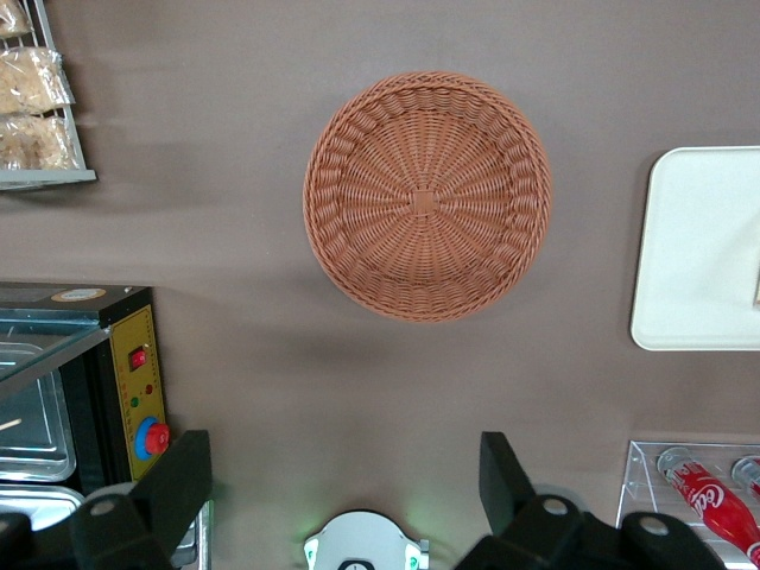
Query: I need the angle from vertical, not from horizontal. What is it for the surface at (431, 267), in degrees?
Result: 85 degrees
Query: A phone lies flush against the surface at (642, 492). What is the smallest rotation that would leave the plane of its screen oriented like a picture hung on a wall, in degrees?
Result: 85 degrees
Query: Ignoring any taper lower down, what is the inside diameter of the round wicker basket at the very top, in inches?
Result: 10.8in
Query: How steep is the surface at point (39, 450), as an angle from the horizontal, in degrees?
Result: 3 degrees
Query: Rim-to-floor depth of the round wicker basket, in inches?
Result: 2.0in
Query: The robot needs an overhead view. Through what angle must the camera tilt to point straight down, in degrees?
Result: 15 degrees
